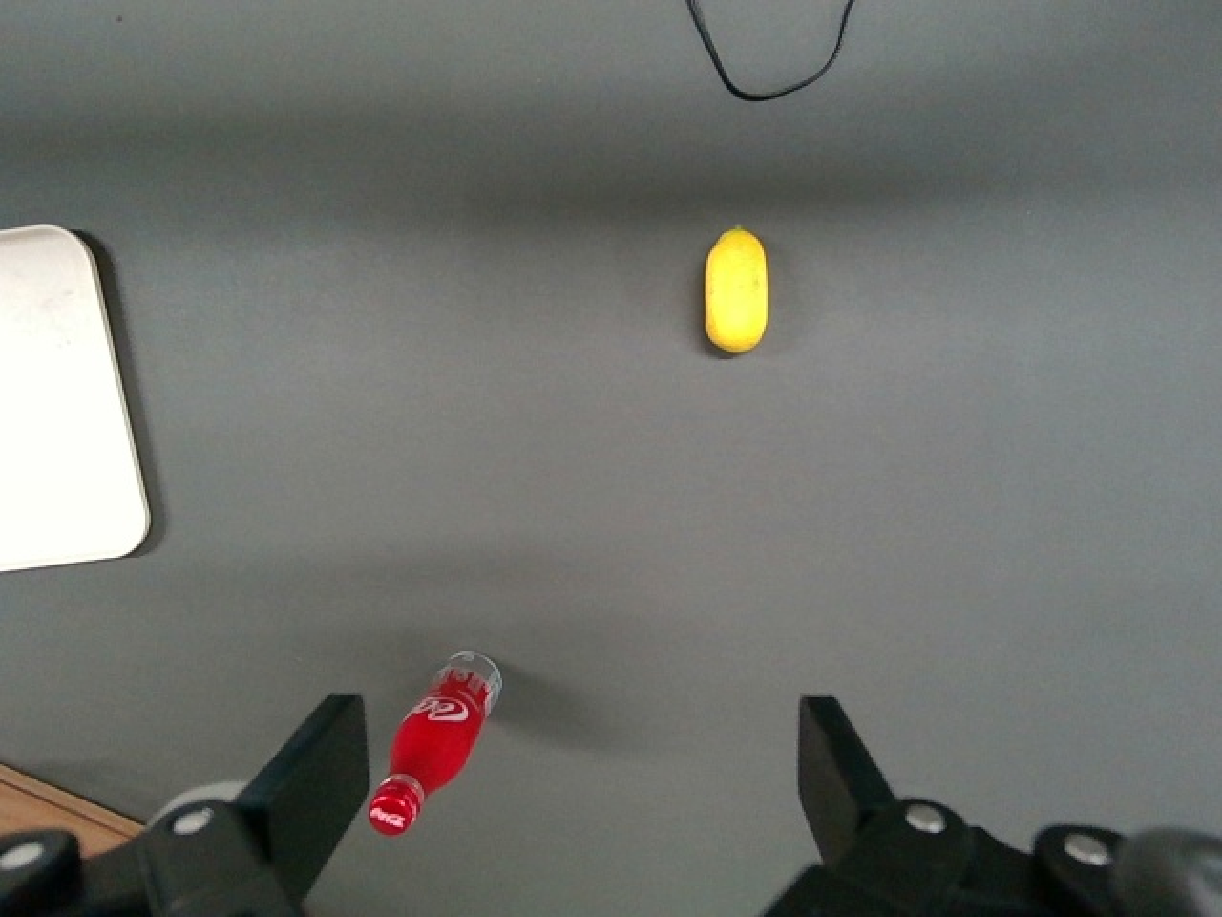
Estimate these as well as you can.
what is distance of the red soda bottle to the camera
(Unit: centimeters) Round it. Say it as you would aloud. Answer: forty-nine centimetres
